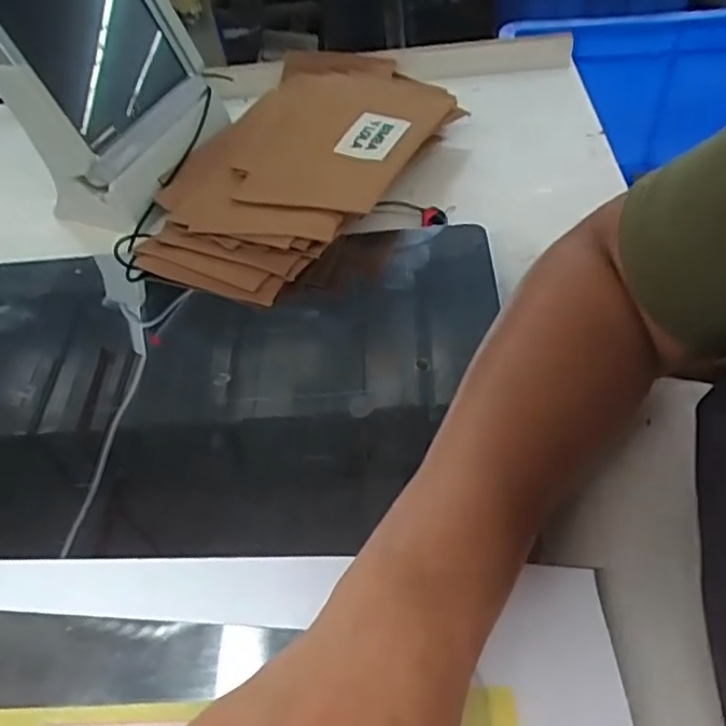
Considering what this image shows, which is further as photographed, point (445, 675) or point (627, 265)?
point (627, 265)

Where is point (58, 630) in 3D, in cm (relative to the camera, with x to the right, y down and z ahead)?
(-14.2, 12.5, 30.8)

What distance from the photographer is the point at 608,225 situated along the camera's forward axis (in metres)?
0.341

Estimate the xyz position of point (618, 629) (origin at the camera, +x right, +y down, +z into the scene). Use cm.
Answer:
(11.5, 11.9, 29.6)

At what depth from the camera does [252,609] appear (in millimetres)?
306

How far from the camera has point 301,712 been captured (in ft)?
0.688

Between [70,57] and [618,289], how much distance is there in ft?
1.764

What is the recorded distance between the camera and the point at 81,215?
53.9cm

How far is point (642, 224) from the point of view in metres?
0.312

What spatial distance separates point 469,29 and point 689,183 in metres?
2.234

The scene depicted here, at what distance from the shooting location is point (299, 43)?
247.8cm

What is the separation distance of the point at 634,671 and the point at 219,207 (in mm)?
382

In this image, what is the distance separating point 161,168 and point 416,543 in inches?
16.67

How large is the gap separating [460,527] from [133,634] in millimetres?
166

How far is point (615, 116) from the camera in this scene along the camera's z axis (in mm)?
829

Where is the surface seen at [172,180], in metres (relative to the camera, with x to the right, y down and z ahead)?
(-0.154, -0.148, 0.534)

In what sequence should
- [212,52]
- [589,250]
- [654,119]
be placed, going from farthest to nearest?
1. [212,52]
2. [654,119]
3. [589,250]

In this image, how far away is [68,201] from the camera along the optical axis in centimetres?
52.9

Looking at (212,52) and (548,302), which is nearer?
(548,302)

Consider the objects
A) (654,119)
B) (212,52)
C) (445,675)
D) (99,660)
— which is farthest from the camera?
(212,52)

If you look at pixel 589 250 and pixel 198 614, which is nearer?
pixel 198 614

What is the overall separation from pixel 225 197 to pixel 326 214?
3.56 inches

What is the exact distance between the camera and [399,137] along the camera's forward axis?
49.9cm
